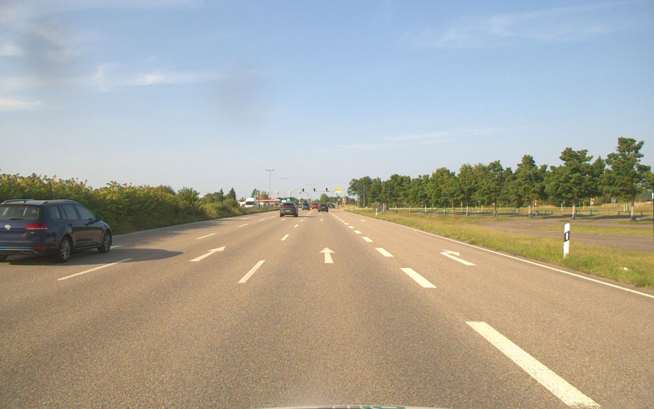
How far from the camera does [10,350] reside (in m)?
5.66

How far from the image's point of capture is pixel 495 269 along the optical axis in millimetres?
13093

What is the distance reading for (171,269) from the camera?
41.2 feet

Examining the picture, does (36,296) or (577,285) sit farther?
(577,285)

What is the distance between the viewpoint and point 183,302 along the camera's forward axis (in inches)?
330

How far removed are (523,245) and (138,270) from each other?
45.5 feet

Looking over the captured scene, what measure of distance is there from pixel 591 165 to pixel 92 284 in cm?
6478

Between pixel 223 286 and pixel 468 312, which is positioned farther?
pixel 223 286

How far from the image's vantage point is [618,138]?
5682cm

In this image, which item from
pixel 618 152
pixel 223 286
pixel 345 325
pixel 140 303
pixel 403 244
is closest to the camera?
pixel 345 325

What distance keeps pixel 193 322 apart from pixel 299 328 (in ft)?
4.52

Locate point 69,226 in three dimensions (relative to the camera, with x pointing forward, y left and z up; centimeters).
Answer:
(1373, 655, -61)

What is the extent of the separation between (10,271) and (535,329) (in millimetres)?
10709

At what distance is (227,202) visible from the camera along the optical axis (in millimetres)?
65819

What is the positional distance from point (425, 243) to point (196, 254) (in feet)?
30.5

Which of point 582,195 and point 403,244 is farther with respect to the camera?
point 582,195

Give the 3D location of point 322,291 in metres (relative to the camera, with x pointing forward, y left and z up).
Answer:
(9.58, 0.17, -1.51)

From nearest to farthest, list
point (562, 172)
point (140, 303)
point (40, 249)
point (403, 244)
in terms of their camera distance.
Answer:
point (140, 303) → point (40, 249) → point (403, 244) → point (562, 172)

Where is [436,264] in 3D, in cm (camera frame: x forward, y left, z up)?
(1401, -266, -154)

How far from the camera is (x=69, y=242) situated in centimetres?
1347

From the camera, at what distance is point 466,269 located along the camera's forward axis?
13022 mm

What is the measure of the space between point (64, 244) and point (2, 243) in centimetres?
211

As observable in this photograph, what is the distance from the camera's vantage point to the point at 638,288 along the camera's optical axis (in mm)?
10380
